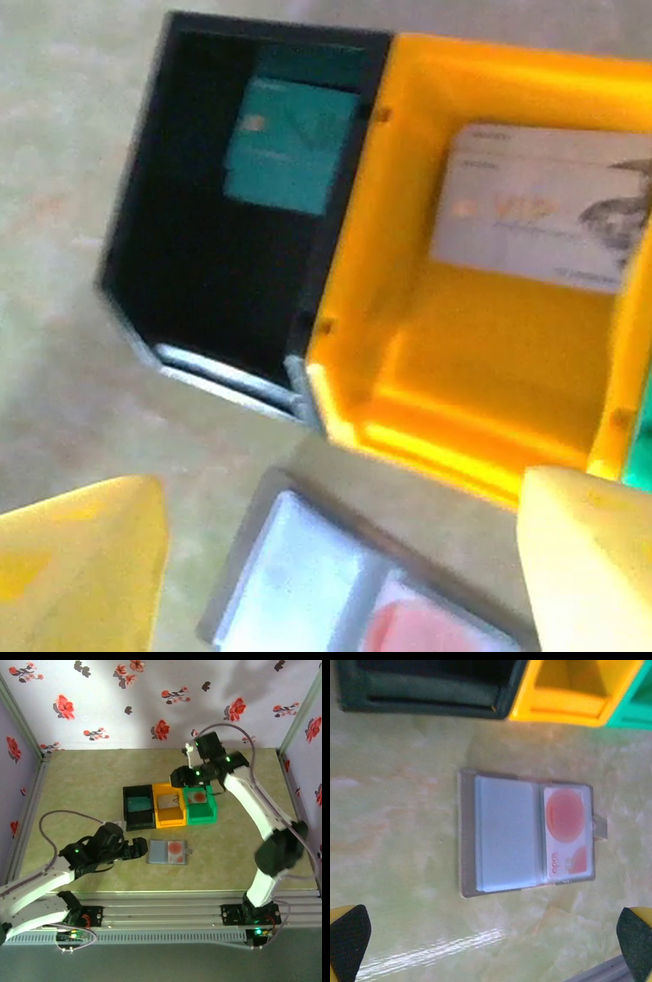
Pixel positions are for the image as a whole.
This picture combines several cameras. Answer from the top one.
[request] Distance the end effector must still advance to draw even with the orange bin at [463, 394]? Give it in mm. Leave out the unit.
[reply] 187
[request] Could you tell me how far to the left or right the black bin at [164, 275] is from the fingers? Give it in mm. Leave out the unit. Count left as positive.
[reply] +91
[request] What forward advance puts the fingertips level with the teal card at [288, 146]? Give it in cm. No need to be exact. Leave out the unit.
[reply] 28
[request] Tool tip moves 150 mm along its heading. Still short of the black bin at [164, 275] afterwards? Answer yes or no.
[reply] yes
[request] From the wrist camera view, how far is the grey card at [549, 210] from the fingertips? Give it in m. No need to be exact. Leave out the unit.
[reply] 0.24
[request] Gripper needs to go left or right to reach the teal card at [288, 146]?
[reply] left
